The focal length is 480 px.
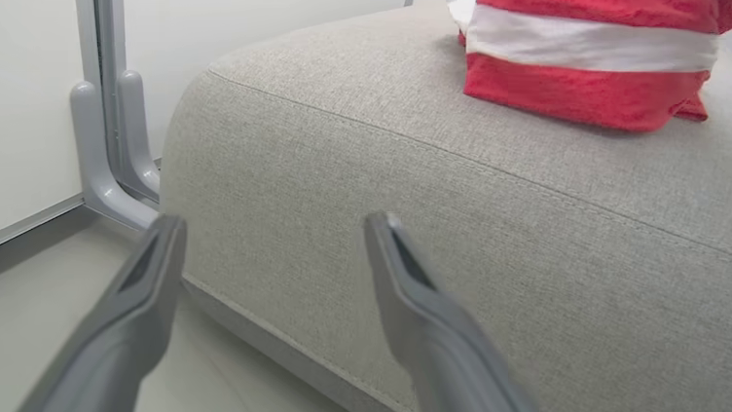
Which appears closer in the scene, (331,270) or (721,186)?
(721,186)

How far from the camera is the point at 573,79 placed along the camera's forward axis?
0.331 meters

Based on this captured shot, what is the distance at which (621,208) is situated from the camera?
0.983 feet

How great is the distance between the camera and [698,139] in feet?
1.155

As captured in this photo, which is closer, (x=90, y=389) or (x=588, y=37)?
(x=90, y=389)

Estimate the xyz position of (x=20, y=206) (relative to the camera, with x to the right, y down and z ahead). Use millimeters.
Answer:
(-446, 1, 552)

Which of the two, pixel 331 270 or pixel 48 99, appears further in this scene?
pixel 48 99

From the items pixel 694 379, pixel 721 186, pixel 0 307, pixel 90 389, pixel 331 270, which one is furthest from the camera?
pixel 0 307

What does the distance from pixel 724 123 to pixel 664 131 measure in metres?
0.074

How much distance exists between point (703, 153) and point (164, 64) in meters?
0.662

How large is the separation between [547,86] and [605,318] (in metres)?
0.153

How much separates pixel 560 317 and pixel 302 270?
18.8 cm

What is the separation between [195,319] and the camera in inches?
23.01

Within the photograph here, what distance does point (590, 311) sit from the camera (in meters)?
0.298

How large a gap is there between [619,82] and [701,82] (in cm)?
6.0

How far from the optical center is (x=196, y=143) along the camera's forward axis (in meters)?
0.414

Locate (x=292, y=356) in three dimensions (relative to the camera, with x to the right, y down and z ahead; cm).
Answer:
(-7.1, 14.7, 46.0)

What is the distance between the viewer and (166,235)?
88 mm

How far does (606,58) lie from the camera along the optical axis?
0.322m

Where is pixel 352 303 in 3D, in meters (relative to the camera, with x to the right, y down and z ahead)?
(-0.011, 0.076, 0.377)

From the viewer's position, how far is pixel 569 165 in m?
0.318

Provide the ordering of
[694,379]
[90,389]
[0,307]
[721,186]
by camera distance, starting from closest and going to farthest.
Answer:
[90,389], [694,379], [721,186], [0,307]

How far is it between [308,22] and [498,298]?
862 mm
